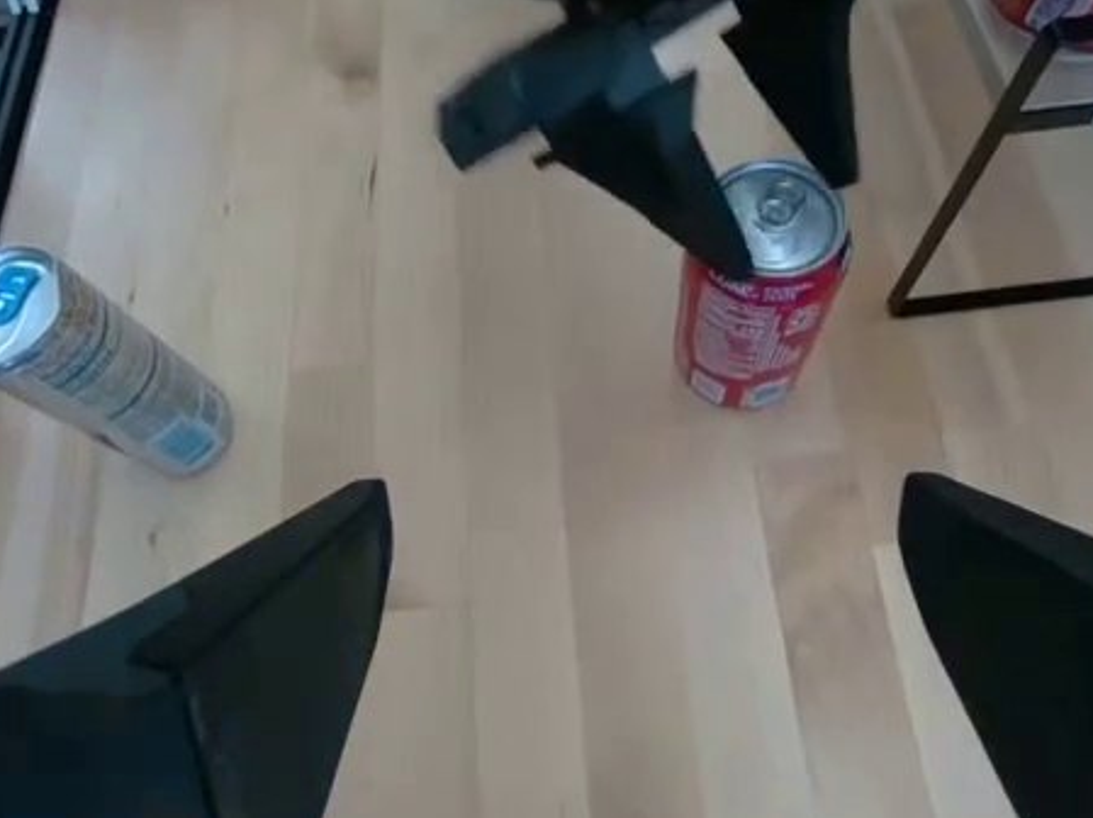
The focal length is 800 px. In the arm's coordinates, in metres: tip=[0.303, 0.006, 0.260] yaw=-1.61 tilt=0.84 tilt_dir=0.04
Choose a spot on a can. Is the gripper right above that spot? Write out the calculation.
Can: pixel (27, 329)
Going straight down, the gripper lands at: (642, 716)
Offset right in the image ≈ -0.218 m
Offset up in the image ≈ 0.117 m
Image right, in the arm's axes = (cos(yaw), sin(yaw)) = (cos(-1.61), sin(-1.61)) = (-0.039, -0.999)
Image up, in the arm's axes = (-sin(yaw), cos(yaw)) = (0.999, -0.039)
Move = offset right × image right + offset up × image up = -0.218 × (-0.039, -0.999) + 0.117 × (0.999, -0.039) = (0.125, 0.213) m
Target = tip + move = (0.303, 0.006) + (0.125, 0.213) = (0.428, 0.219) m
Length of the move = √(0.125² + 0.213²) = 0.247 m
Lined up (within 0.02 m)? 0.247 ≥ 0.02, so no
